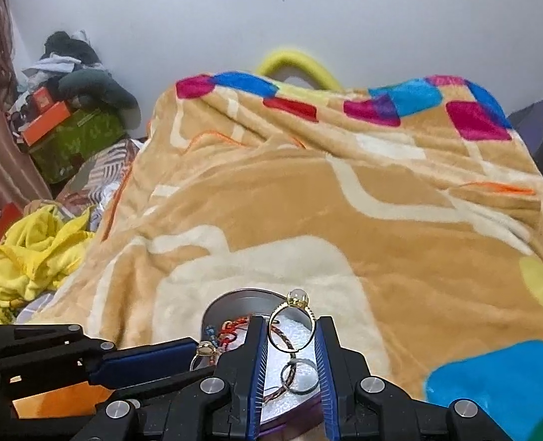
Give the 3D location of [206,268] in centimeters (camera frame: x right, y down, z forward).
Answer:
(-5.7, 4.1, 26.2)

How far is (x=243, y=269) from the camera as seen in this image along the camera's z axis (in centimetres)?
25.1

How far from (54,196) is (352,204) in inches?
76.58

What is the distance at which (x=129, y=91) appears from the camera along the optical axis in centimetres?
151.3

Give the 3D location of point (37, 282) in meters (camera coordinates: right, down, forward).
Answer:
(-0.467, 0.107, 0.472)

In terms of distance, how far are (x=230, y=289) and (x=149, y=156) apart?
42.7 cm

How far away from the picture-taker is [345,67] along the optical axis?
1.175 m

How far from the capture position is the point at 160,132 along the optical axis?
0.593m

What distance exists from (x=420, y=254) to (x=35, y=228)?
739mm

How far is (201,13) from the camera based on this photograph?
3.747 feet

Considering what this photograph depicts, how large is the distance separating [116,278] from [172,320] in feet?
0.285

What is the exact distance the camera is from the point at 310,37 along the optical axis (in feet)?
3.681

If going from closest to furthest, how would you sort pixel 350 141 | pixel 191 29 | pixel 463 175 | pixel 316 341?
1. pixel 316 341
2. pixel 463 175
3. pixel 350 141
4. pixel 191 29

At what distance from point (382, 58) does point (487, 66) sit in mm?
462

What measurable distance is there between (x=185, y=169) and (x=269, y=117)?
6.88 inches

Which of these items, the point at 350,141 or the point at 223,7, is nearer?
the point at 350,141

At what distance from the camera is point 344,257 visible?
23.3 centimetres

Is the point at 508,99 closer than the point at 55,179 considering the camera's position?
Yes

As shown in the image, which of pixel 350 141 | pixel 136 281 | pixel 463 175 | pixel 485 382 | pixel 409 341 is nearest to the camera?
pixel 485 382

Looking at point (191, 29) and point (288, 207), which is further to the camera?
point (191, 29)

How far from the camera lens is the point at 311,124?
51.6 cm

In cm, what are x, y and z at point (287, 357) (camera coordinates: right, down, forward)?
(0.9, 7.9, 16.6)

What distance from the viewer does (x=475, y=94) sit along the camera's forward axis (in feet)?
1.548
